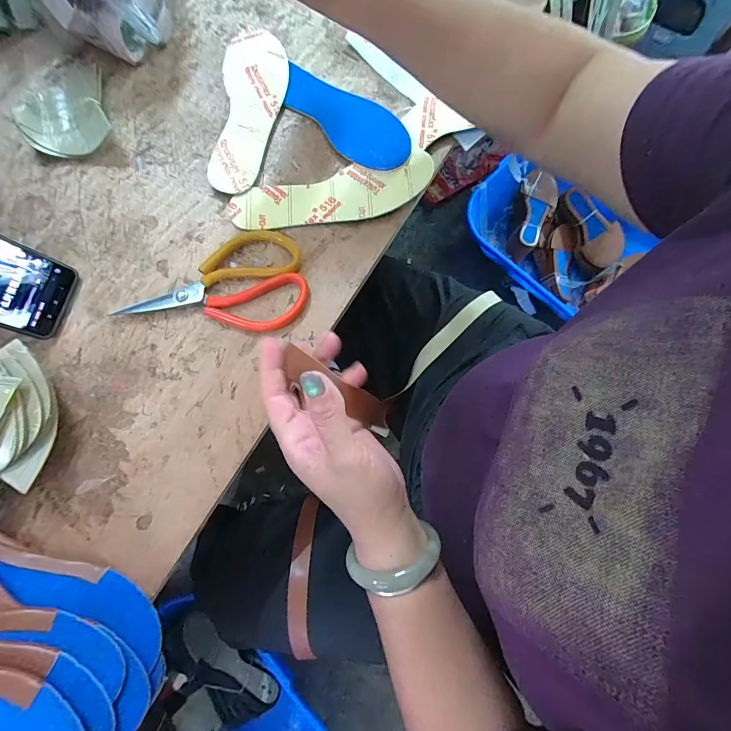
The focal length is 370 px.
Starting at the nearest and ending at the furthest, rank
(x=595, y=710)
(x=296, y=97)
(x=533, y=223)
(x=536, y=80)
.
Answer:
(x=595, y=710), (x=536, y=80), (x=296, y=97), (x=533, y=223)

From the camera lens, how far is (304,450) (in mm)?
243

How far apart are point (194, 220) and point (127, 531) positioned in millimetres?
315

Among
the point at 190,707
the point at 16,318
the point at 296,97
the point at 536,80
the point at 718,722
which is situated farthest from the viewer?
the point at 190,707

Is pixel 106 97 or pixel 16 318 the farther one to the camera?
pixel 106 97

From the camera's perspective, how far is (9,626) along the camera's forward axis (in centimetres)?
26.5

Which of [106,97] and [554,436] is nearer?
[554,436]

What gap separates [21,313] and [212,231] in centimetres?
19.2

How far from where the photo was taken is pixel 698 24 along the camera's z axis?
1.110 meters

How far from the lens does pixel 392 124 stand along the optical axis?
0.412 m

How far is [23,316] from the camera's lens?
0.347 meters

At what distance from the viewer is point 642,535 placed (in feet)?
0.516

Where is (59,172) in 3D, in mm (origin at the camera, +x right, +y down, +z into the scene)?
(-343, -217, 415)

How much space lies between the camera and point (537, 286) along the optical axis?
0.983 meters

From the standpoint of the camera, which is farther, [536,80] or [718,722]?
[536,80]

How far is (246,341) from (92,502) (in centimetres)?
19.9

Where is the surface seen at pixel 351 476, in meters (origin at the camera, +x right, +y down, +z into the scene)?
(-0.009, 0.068, 0.227)

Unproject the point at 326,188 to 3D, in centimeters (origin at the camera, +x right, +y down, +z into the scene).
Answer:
(-4.2, -19.3, 40.4)

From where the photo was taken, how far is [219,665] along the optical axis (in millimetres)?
718

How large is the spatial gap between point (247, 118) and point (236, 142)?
35 millimetres

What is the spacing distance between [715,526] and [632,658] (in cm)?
6.0

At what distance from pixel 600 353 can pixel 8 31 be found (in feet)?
2.470

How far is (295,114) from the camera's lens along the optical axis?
0.433 m
